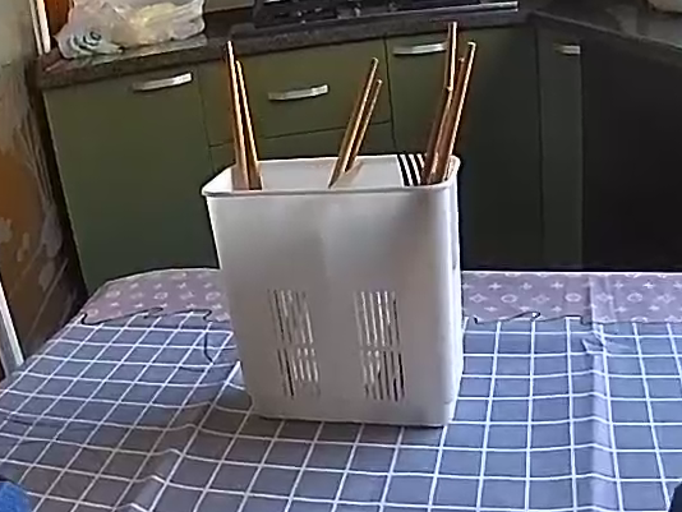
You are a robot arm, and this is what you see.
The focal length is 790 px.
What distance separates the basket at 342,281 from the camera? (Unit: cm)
Roughly 44.8 centimeters
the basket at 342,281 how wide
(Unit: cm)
Roughly 14.0 centimeters
